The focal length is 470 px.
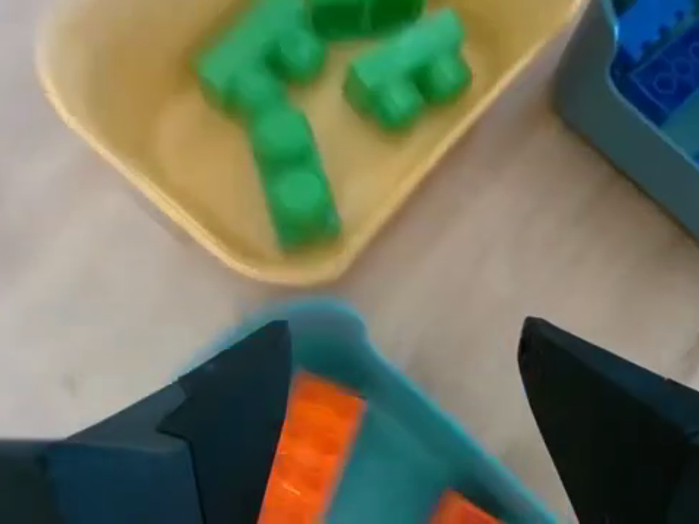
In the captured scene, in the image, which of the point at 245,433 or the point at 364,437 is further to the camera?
the point at 364,437

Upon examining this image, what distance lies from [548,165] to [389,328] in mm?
131

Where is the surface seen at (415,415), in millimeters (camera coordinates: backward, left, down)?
(-230, -33, 76)

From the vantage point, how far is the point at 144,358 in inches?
9.08

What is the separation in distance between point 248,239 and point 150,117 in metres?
0.078

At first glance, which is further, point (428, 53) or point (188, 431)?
point (428, 53)

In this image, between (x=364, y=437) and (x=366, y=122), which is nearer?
(x=364, y=437)

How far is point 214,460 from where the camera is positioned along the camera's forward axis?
67mm

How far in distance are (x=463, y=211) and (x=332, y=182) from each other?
0.240ft

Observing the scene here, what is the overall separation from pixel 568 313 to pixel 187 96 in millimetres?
235

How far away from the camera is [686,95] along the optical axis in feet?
0.829

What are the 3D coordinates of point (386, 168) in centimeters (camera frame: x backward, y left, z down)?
(-25.5, -2.0, -5.1)

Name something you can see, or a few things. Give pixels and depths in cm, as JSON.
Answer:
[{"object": "orange blocks", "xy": [313, 435], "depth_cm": 20.1}]

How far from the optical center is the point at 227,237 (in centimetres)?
23.9

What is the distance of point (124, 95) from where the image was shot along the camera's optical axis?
213 mm

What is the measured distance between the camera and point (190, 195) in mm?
241

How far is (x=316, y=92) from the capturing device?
25.8 centimetres

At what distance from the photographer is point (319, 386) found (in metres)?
0.206
